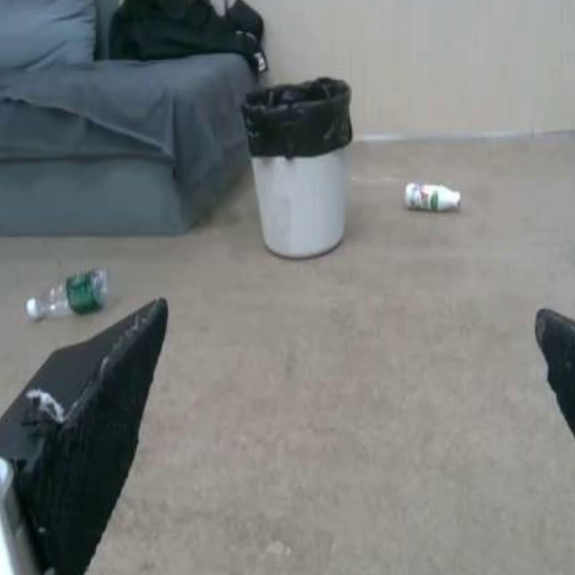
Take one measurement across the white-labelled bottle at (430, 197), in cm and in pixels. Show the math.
Physical span ≈ 14.2 cm
Edges: (404, 195), (460, 200)
Span in pixels = sqrt((460 - 404)^2 + (200 - 195)^2) = 56 px
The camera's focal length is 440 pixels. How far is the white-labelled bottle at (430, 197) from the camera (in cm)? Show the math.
Distance = focal length * physical span / span in pixels = 440 * 14.2 / 56 = 111.6 cm
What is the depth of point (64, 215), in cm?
122.9
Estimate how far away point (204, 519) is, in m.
0.535
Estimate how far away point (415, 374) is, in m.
0.697
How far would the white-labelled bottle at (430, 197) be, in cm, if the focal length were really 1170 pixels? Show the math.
Distance = focal length * physical span / span in pixels = 1170 * 14.2 / 56 = 296.7 cm
